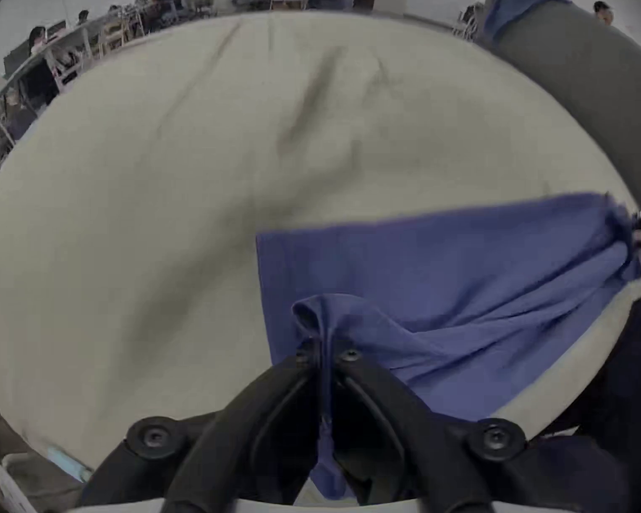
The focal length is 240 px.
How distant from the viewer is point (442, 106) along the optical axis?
28.8 cm

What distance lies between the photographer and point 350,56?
0.355 m

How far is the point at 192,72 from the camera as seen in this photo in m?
0.301

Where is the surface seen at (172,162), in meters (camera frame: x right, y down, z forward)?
(-0.148, -0.090, 0.196)

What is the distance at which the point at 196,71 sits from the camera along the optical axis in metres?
0.302

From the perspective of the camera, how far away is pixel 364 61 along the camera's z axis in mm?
345

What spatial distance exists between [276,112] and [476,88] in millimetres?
460

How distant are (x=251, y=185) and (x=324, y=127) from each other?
0.110 metres

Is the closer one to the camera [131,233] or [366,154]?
[131,233]

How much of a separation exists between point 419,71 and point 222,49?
43.1 centimetres

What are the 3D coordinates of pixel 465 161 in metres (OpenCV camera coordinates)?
(0.163, -0.103, 0.221)

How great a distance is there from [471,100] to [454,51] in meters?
0.541

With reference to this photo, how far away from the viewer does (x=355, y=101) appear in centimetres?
26.4

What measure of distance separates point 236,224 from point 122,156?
0.634ft

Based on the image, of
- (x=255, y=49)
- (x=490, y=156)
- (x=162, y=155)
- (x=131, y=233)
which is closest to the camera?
(x=131, y=233)

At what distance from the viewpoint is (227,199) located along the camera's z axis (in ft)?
0.592

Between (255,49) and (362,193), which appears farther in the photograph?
(255,49)

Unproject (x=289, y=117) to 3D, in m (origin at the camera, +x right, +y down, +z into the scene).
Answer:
(-0.035, -0.154, 0.235)

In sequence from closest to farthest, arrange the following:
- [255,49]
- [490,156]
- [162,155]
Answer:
[162,155], [490,156], [255,49]

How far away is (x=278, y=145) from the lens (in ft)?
0.694

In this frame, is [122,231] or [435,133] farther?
[435,133]

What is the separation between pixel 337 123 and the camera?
236 mm

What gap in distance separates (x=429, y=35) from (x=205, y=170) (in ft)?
3.634
